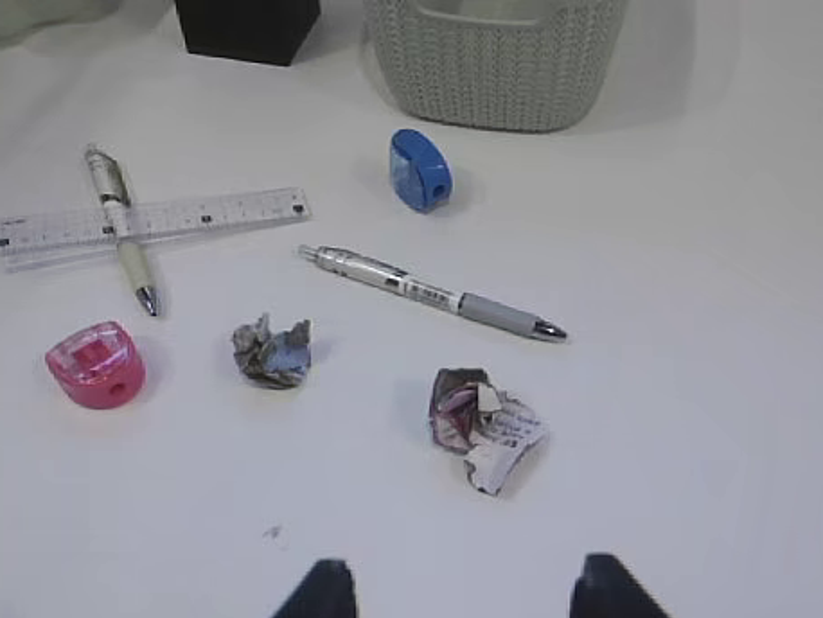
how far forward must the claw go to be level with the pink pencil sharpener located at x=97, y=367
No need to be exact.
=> Roughly 28 cm ahead of the tips.
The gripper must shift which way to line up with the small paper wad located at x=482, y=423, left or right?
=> I'd say right.
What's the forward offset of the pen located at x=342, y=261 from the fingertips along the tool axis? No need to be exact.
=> Around 35 cm to go.
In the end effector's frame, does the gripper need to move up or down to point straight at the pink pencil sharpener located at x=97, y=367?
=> Move down.
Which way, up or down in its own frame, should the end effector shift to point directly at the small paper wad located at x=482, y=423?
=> Shift down.
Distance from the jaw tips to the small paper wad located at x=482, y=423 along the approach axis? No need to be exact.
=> That'd be 25 cm.
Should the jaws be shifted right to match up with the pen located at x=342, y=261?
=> No.
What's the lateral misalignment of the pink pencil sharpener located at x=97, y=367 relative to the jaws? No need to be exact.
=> 16 cm to the left, approximately.
